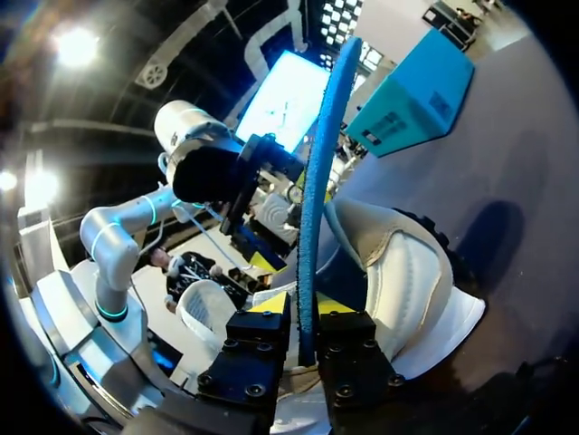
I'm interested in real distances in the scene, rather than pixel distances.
- d(pixel (205, 366), pixel (443, 203)): 3193 millimetres.
- more distant of pixel (205, 366) / pixel (397, 336): Pixel (205, 366).
- pixel (274, 75) depth: 1334 millimetres.
- pixel (400, 243) distance to camera: 86 millimetres.
- measured depth of pixel (443, 203): 177 millimetres.
- farther one between pixel (406, 139) and pixel (340, 231): Pixel (406, 139).
- pixel (406, 139) to pixel (397, 336) dist: 411 millimetres.
